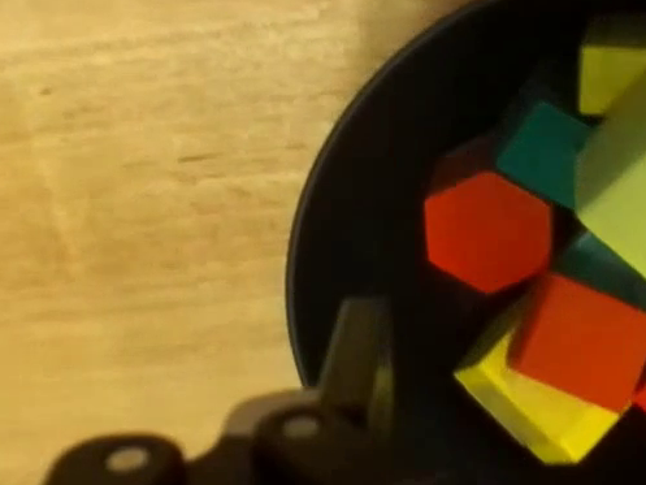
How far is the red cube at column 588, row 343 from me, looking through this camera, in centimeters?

24.6 cm.

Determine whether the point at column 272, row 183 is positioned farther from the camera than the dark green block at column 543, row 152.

Yes.

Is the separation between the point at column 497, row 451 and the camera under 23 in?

Yes.

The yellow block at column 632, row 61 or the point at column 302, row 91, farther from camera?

The point at column 302, row 91.

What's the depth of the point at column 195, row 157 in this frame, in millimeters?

305 mm.

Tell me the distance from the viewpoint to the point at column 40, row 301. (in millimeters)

335 mm.

